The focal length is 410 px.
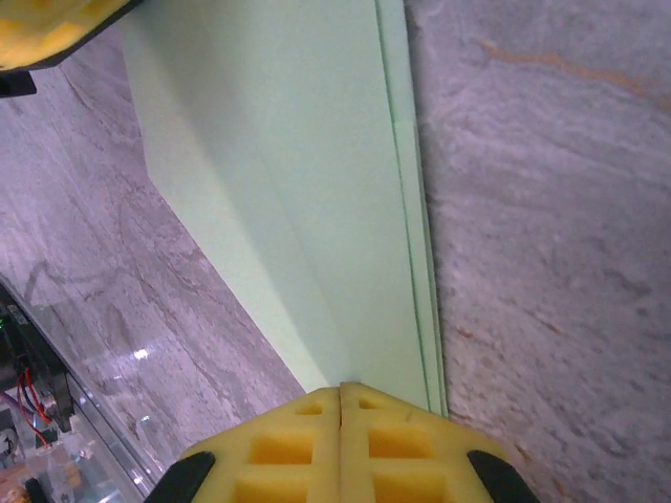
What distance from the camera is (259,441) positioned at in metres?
0.070

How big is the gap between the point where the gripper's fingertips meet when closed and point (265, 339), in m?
0.030

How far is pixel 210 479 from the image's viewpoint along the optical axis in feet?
0.187

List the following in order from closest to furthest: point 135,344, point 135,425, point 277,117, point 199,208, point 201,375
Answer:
point 277,117
point 199,208
point 201,375
point 135,344
point 135,425

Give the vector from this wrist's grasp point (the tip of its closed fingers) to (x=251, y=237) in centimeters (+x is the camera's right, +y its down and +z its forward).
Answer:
(-2.3, -3.9, 1.2)

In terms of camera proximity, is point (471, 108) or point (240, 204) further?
point (240, 204)

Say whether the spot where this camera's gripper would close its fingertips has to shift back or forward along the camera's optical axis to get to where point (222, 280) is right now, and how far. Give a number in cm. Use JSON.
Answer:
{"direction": "forward", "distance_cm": 2.6}

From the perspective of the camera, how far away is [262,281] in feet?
0.349

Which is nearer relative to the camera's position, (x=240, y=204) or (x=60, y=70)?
(x=240, y=204)

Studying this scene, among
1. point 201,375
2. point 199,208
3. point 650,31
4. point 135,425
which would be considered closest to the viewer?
point 650,31

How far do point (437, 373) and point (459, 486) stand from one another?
22 mm

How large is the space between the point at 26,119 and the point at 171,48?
15.6cm

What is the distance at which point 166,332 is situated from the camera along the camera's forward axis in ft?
0.517

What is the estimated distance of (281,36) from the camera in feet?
0.264

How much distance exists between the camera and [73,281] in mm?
228

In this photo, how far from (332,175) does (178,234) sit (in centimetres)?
7.0

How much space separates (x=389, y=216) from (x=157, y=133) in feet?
0.279

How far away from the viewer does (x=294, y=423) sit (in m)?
0.073

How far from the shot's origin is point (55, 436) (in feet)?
1.180

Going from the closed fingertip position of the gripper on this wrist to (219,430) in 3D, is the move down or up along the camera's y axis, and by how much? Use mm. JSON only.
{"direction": "down", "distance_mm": 29}

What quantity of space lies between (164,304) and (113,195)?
0.048 meters

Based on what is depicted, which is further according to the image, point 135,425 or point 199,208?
point 135,425

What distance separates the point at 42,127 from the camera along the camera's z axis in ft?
0.643

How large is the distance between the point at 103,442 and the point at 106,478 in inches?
1.56

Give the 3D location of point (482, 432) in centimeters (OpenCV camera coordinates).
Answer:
(2.6, 3.2, 7.3)

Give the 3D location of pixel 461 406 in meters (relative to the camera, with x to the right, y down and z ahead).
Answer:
(0.023, 0.028, 0.074)

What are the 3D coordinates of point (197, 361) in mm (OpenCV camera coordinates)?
(-50, 39, 145)
